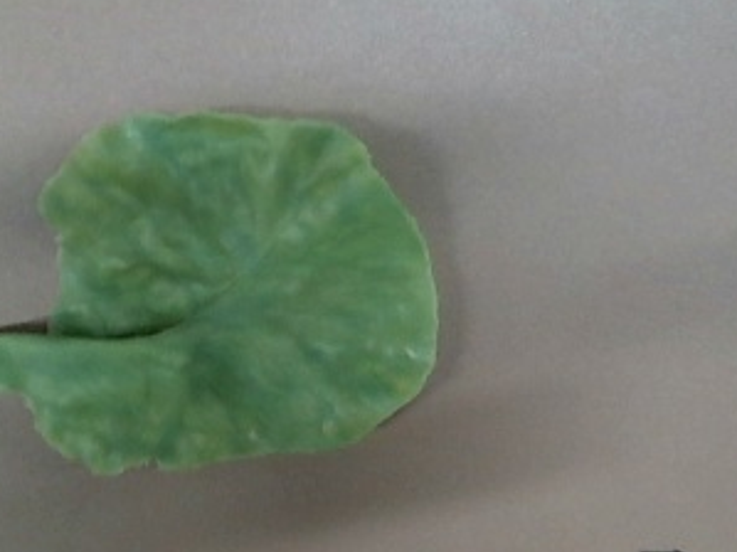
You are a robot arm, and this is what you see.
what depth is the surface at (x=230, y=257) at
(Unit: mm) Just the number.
274
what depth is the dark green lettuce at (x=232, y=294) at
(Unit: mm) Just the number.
277
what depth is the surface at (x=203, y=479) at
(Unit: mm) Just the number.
292
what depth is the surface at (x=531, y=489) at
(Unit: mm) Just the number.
291
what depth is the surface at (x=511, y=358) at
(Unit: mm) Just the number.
281
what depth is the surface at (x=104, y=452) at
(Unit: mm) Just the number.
278
